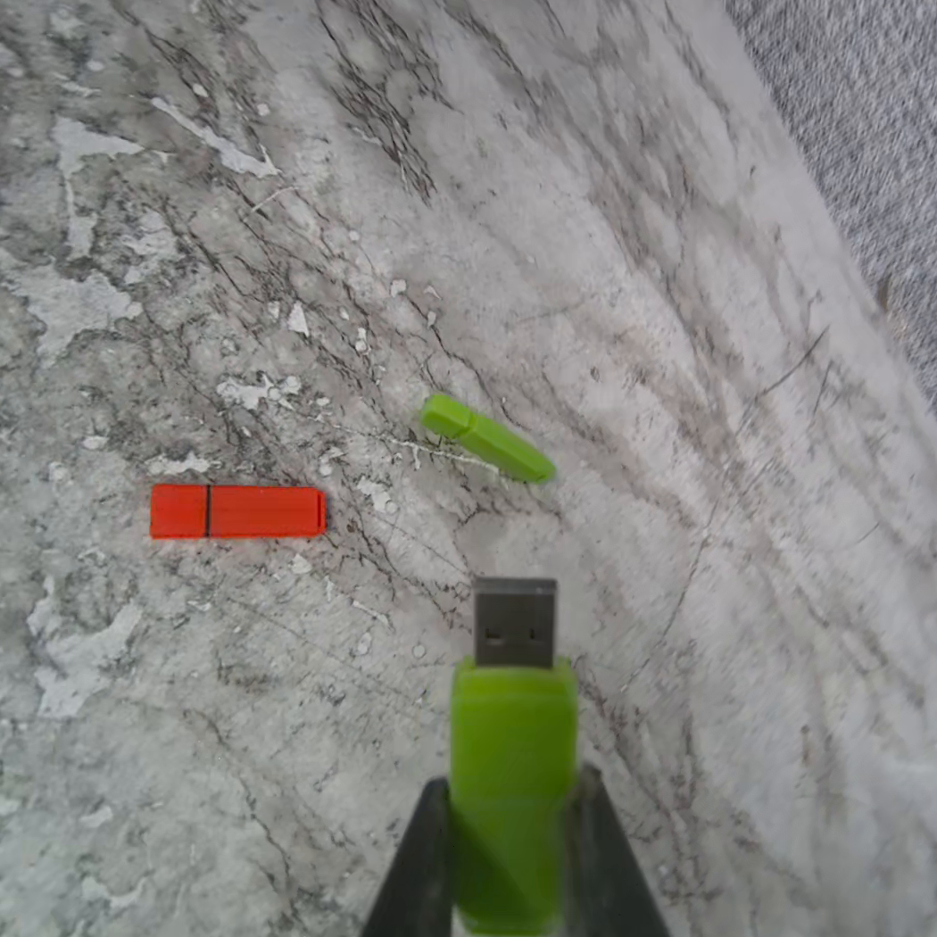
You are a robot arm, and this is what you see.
How wide is the bare metal plug from the gripper's point of view? Use a full sentence. -> To grasp the bare metal plug, the gripper must open about 1.2 cm.
Please tell me the depth of the cover as seen from the camera. Use a full sentence. -> As far as I can tell, the cover is 20.5 cm from the camera.
What is the distance between the camera and the bare metal plug? Use a full sentence. -> As far as I can tell, the bare metal plug is 8.9 cm from the camera.
Which is farther out, the usb drive at column 263, row 511 or the green drive at column 513, row 761? Use a full sentence. -> Between the usb drive at column 263, row 511 and the green drive at column 513, row 761, the more distant from the lens is the usb drive.
